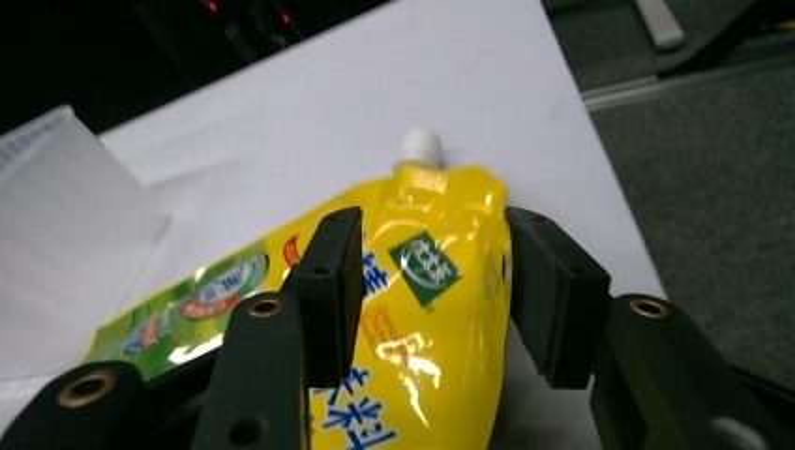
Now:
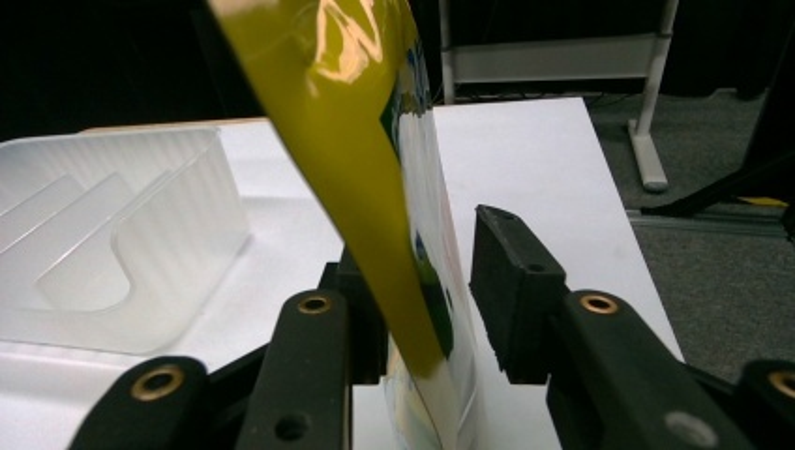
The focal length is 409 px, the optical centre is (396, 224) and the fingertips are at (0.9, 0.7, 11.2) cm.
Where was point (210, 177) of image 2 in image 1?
[80, 171]
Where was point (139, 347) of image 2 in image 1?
[43, 367]
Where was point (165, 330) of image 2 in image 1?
[66, 343]
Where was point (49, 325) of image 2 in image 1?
out of view
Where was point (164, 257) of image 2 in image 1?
[34, 269]
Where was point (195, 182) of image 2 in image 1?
[53, 179]
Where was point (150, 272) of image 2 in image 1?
[17, 288]
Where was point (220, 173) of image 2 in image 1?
[92, 162]
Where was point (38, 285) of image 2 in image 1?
out of view
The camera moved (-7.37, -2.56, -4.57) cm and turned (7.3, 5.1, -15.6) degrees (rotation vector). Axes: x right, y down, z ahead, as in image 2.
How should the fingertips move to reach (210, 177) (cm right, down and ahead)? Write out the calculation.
In image 1: (80, 171)
Lens distortion: small
Without the rotation = (80, 171) rotated by (-7.3, -5.1, 15.6) degrees = (47, 129)
Disparity in x = 47 - 210 = -163 px
Pixels from centre = 47 - 396 = -349 px
Depth = (focal length · move right - pixels from centre · move ahead) / disparity = (409 · (-7.37) - (-349) · (-4.57)) / (-163) = (-3014.33 - 1594.93) / (-163) = -4609.26 / (-163) = 28.3 cm
Right of the camera = (x - centre x) · depth / focal length = (210 - 396) · 28.3 / 409 = -12.9 cm
Down from the camera = (y - centre y) · depth / focal length = (177 - 224) · 28.3 / 409 = -3.3 cm
Offset = (right, down, depth) - fingertips = (-12.9, -3.3, 28.3) - (0.9, 0.7, 11.2) = (-13.8, -4.0, 17.1) cm
If I closed now, would that point be between the fingertips? no
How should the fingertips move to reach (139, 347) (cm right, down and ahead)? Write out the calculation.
In image 1: (43, 367)
Lens distortion: small
Without the rotation = (43, 367) rotated by (-7.3, -5.1, 15.6) degrees = (-81, 322)
Disparity in x = -81 - 139 = -220 px
Pixels from centre = -81 - 396 = -477 px
Depth = (focal length · move right - pixels from centre · move ahead) / disparity = (409 · (-7.37) - (-477) · (-4.57)) / (-220) = (-3014.33 - 2179.89) / (-220) = -5194.22 / (-220) = 23.6 cm
Right of the camera ≈ -15.0 cm
Down from the camera ≈ 7.2 cm
Offset = (right, down, depth) - fingertips = (-15.0, 7.2, 23.6) - (0.9, 0.7, 11.2) = (-15.9, 6.5, 12.4) cm
If I closed now, would that point be between the fingertips? no
